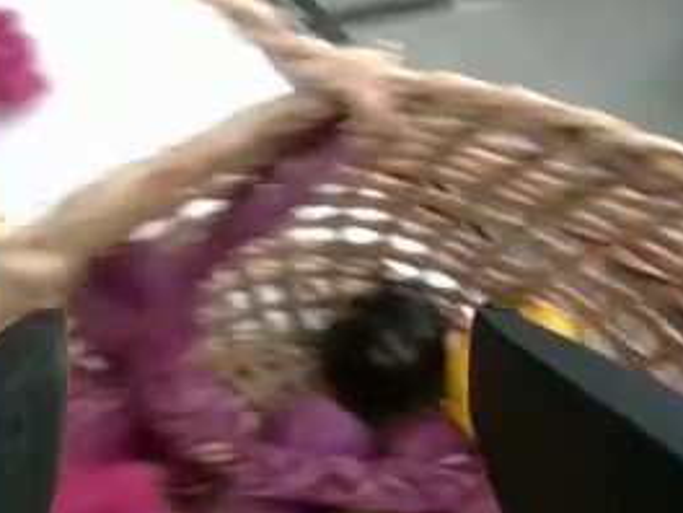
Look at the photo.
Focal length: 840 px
<question>camera to the surface at 454,436 distance pls
[inches] Leave out the unit.</question>
<answer>14.9</answer>
<question>What's the distance to the surface at 482,6 from the camera position, in inches? Leave out the unit.</question>
<answer>99.6</answer>
<question>Is the surface at 498,58 nearer to the point the photo was taken from than the surface at 117,11? Yes or no?</question>
<answer>No</answer>
<question>Say which is more distant from the camera: the surface at 381,278 or the surface at 596,86.</question>
<answer>surface at 596,86</answer>
<question>Camera-to-surface at 319,133 range, in inches? Leave out the unit.</question>
<answer>9.6</answer>
<question>In three-dimensional space, how far apart are the surface at 454,436 and the surface at 319,133, in inches? Leave out the unit.</question>
<answer>7.2</answer>
<question>Distance, the surface at 117,11 to the surface at 482,6, in inches? Leave out the unit.</question>
<answer>83.6</answer>
<question>How far is it from the surface at 596,86 over to the surface at 498,58, in inches? Leave out the unit.</question>
<answer>11.9</answer>
